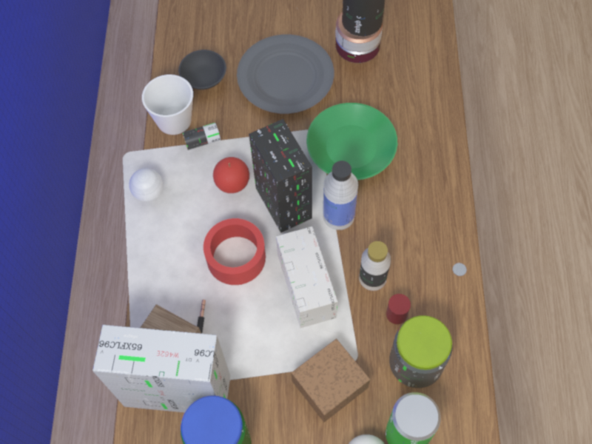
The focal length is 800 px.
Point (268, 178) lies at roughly 124cm from the camera.
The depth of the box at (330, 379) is 119cm.
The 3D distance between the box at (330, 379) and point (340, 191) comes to 29cm.
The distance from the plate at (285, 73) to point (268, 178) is 33cm.
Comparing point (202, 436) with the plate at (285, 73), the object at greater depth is the plate at (285, 73).
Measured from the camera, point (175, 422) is 122cm away.
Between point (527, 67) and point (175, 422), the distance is 165cm.
